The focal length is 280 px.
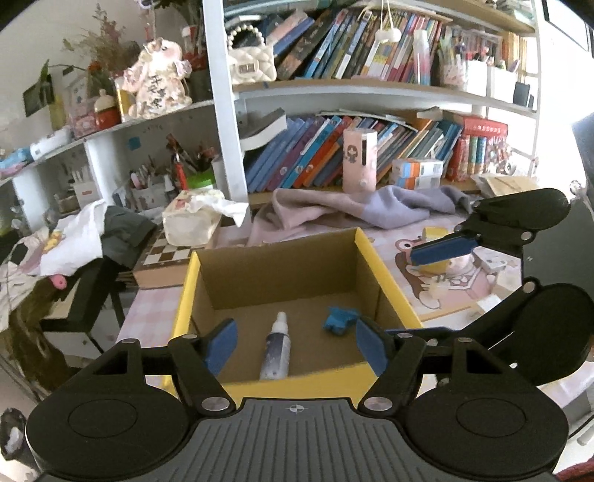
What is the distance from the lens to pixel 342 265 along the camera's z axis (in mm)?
412

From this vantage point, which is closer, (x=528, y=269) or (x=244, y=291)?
(x=528, y=269)

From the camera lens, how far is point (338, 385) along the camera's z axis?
22.0 cm

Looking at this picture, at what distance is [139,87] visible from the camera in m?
0.436

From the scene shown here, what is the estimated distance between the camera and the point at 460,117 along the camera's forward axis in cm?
67.9

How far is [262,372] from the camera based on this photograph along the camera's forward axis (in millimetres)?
303

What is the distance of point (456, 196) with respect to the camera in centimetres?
63.1

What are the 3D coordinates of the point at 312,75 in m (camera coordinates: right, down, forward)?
(0.033, -0.436, 0.565)

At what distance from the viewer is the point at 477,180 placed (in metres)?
0.703

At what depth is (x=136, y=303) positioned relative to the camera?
453mm

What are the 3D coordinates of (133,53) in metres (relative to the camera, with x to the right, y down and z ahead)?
(-0.440, -0.545, 0.491)

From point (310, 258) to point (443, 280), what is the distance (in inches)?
9.94

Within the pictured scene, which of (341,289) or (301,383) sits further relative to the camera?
(341,289)

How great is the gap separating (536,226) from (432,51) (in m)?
0.701

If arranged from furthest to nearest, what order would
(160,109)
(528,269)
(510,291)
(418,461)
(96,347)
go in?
(96,347), (160,109), (510,291), (528,269), (418,461)

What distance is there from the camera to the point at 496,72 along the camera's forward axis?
474 mm

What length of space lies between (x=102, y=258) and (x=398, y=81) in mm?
803

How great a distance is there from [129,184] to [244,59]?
518 mm

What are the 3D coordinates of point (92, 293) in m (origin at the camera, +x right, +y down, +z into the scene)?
(-0.428, 0.077, 0.457)

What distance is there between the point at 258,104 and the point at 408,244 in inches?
23.65

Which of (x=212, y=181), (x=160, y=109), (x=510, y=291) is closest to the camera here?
(x=510, y=291)

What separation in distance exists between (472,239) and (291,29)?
613mm

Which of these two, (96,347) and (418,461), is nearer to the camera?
(418,461)
